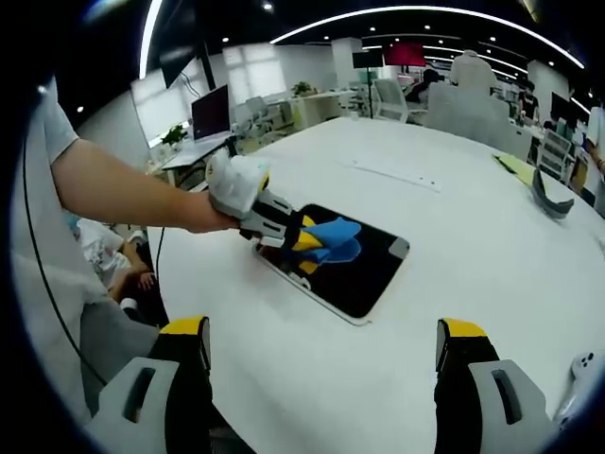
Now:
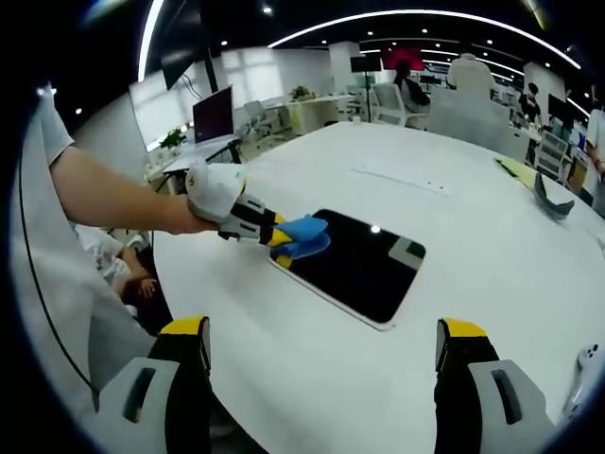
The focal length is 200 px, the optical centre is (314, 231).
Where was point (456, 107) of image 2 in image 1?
[455, 103]
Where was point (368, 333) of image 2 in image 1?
[347, 330]
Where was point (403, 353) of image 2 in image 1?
[382, 353]
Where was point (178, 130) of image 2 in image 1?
[179, 127]
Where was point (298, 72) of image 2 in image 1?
[300, 68]
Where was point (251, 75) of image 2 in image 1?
[253, 71]
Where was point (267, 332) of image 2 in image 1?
[249, 325]
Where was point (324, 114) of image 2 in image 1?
[327, 110]
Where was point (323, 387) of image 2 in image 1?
[299, 382]
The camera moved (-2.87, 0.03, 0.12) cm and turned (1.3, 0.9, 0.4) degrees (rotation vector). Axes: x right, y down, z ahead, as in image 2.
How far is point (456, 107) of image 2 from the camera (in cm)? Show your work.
In image 1: (455, 103)
Lens distortion: too large to triangulate
Depth ≈ 67.4 cm
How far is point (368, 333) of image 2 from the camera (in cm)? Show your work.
In image 1: (347, 330)
Lens distortion: too large to triangulate
Depth ≈ 21.6 cm
